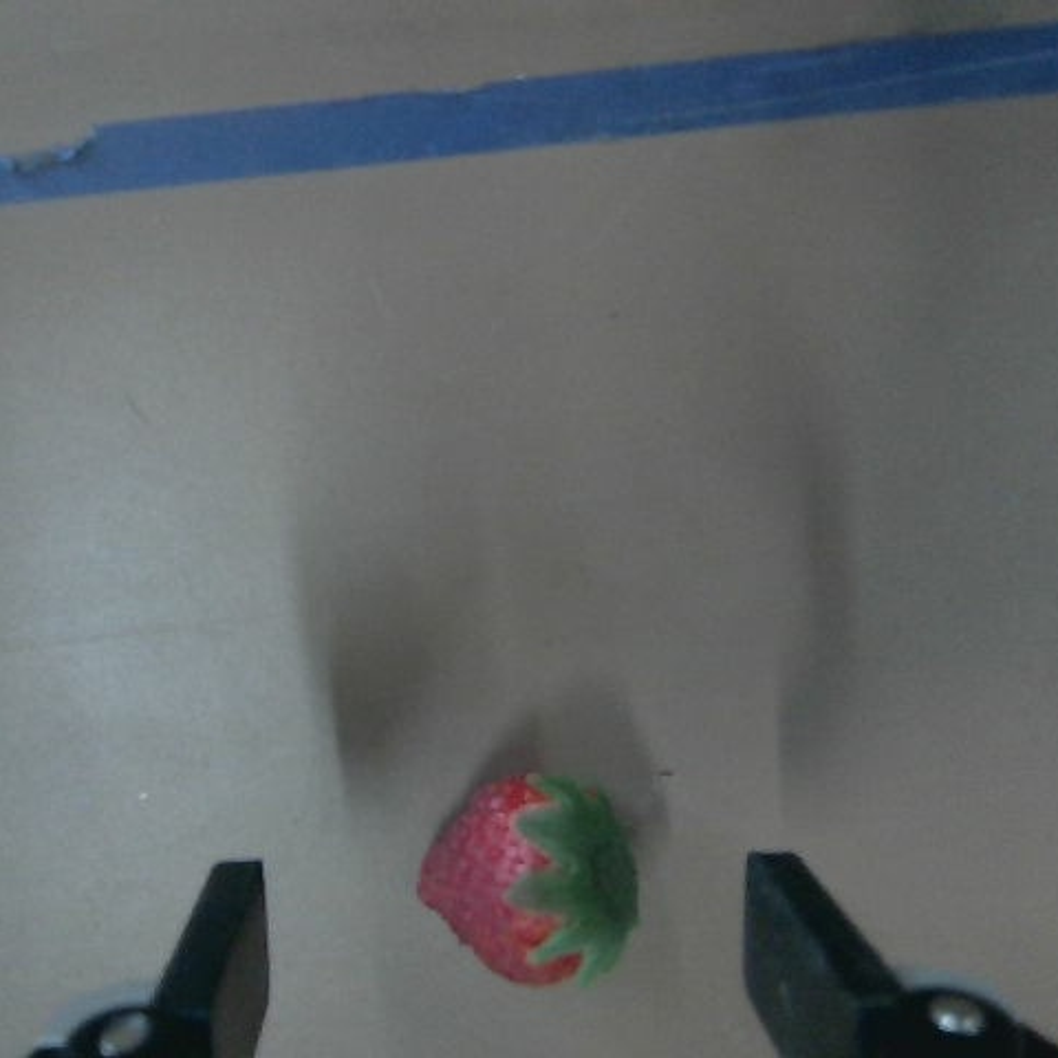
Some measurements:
teleop here, will the strawberry at (x=532, y=871) fit between the pads at 5 cm open?
Answer: yes
